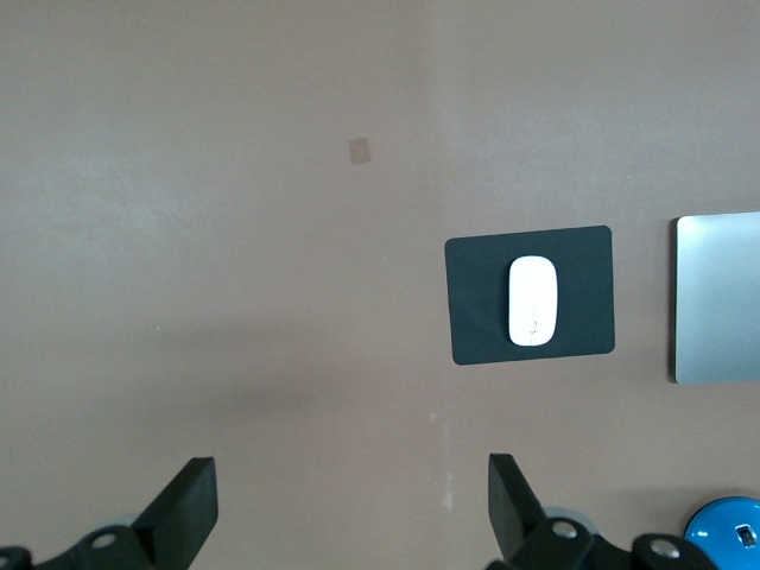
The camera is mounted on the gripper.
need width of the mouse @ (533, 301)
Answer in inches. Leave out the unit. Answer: 2.4
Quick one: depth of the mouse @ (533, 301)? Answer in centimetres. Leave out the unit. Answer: 56.8
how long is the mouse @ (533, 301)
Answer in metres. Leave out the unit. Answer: 0.113
